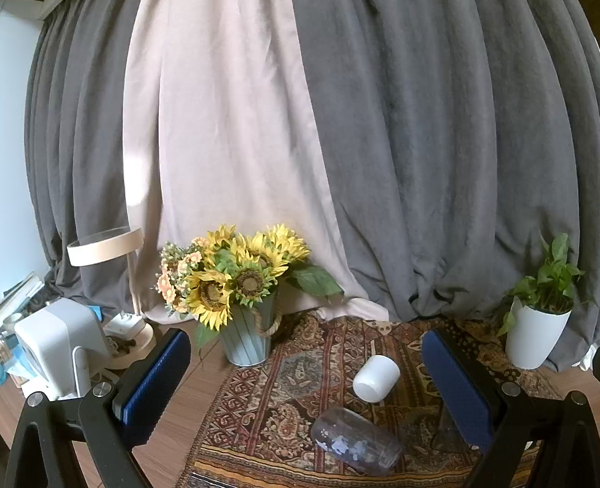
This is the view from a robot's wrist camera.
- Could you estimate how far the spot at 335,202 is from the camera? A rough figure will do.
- The spot at 335,202 is at a depth of 46 centimeters.
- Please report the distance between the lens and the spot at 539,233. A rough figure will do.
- Seen from the camera, the spot at 539,233 lies at a depth of 37 centimeters.
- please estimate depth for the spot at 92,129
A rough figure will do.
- The spot at 92,129 lies at roughly 46 centimeters from the camera.
